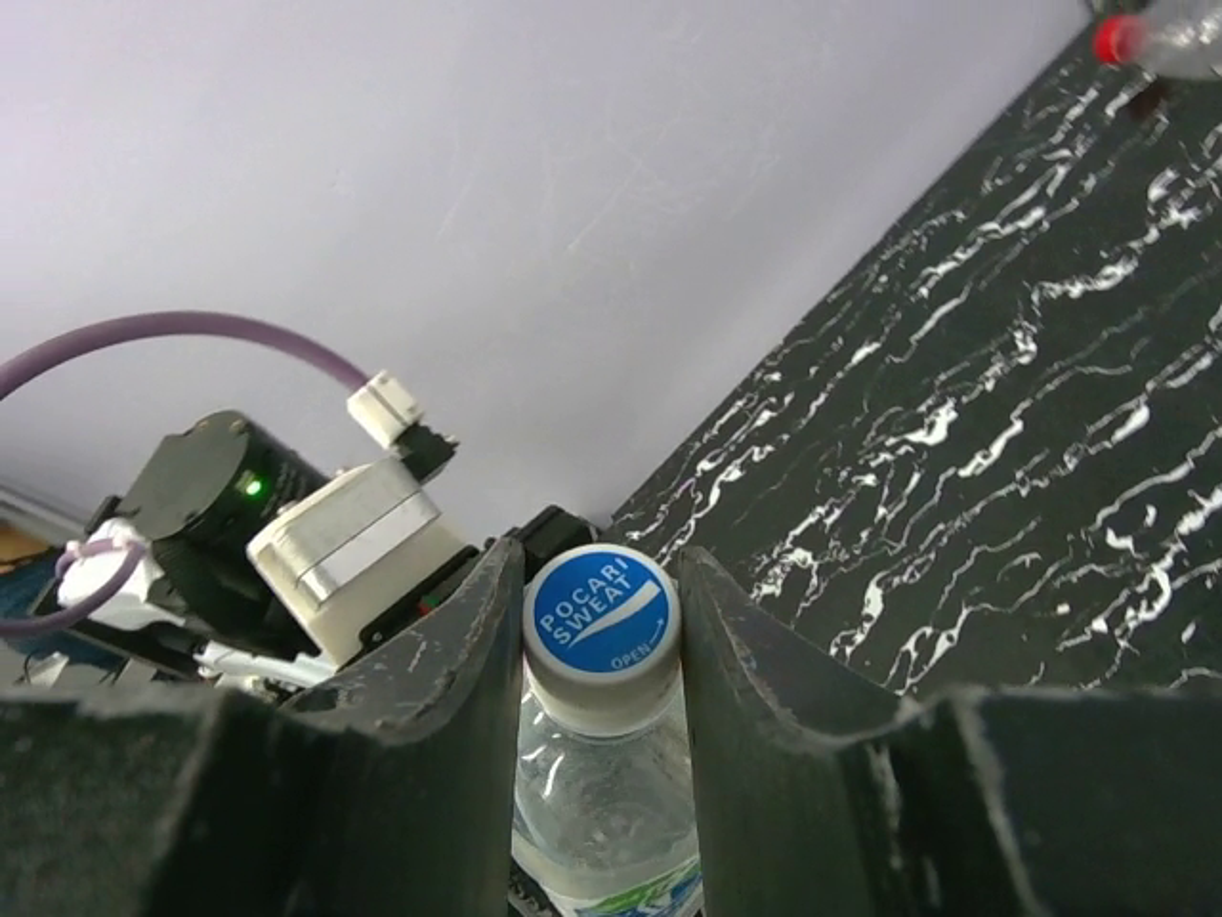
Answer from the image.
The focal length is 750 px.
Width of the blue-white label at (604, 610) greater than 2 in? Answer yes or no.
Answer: No.
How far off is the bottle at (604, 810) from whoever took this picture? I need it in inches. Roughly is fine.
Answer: 6 in.
